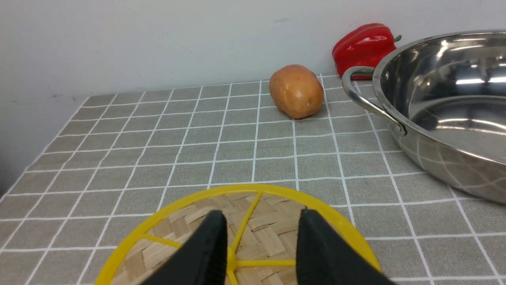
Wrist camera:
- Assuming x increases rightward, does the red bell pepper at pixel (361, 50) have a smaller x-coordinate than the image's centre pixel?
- No.
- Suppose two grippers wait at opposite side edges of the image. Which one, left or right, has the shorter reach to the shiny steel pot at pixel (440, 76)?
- Right.
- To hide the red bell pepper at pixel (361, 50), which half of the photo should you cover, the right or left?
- Right.
